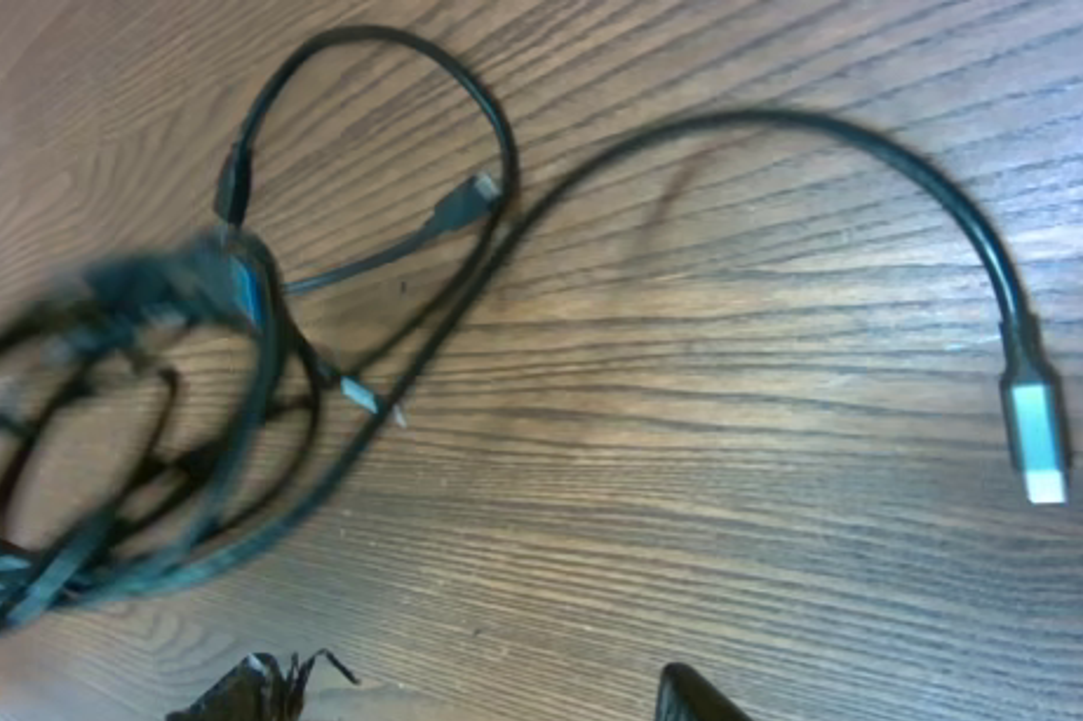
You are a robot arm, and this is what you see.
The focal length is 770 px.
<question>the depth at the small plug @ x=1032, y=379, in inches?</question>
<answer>Approx. 6.9 in.</answer>
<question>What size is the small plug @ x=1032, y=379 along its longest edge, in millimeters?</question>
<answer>Approx. 41 mm.</answer>
